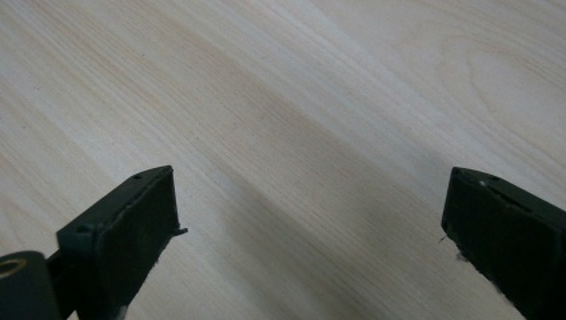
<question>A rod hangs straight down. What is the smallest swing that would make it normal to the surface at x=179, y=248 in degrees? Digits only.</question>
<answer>0</answer>
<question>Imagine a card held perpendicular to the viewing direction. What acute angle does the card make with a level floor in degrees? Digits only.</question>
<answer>12</answer>
